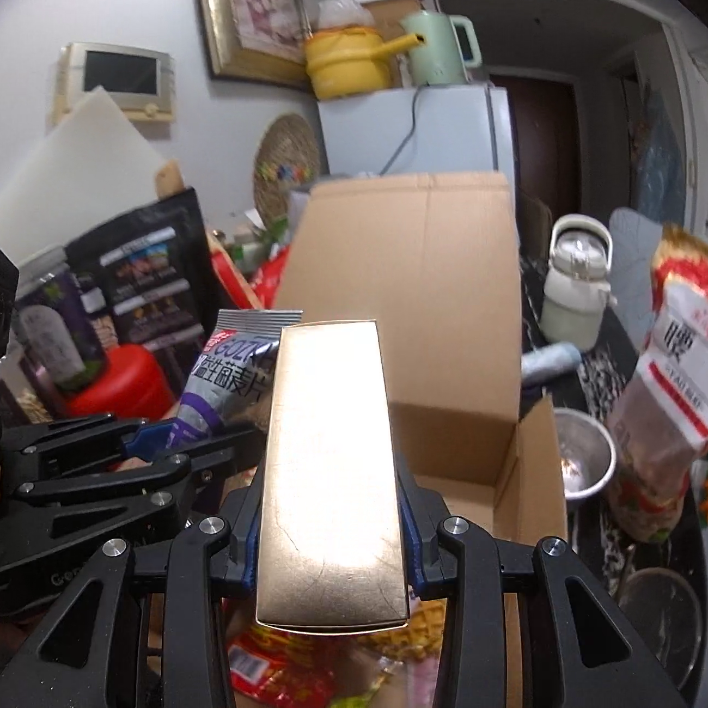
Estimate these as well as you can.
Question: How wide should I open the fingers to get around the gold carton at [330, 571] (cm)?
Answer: 3.5

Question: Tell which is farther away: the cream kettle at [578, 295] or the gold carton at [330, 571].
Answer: cream kettle

